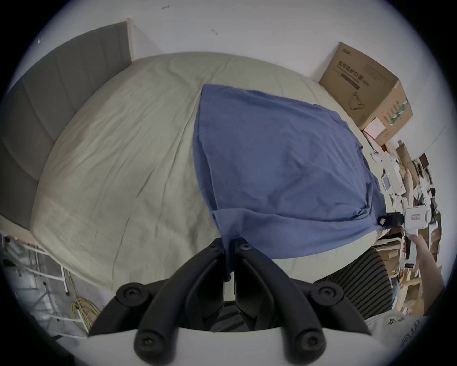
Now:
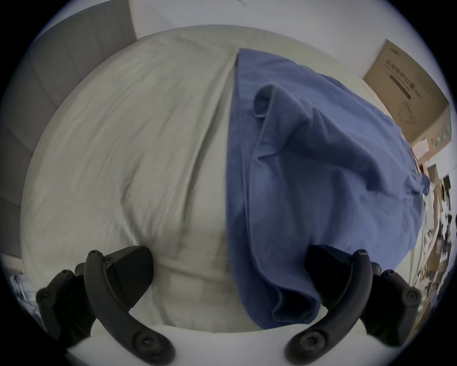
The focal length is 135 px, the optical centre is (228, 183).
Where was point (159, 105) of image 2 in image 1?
[171, 112]
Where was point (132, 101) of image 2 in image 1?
[158, 110]
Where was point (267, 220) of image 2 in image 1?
[208, 140]
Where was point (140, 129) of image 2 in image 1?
[166, 119]
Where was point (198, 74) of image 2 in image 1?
[185, 100]
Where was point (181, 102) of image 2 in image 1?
[180, 111]
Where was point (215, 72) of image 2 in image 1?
[192, 98]
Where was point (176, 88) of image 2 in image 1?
[177, 106]
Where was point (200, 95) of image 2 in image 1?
[187, 109]
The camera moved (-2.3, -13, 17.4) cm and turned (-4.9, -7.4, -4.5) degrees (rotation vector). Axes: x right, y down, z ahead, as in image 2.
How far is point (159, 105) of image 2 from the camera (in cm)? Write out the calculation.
Same point in image 1: (171, 112)
Lens distortion: too large to triangulate
Depth by eye ≈ 9.6 cm
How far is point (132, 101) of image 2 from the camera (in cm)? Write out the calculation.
Same point in image 1: (158, 110)
Lens distortion: too large to triangulate
Depth by eye ≈ 9.9 cm
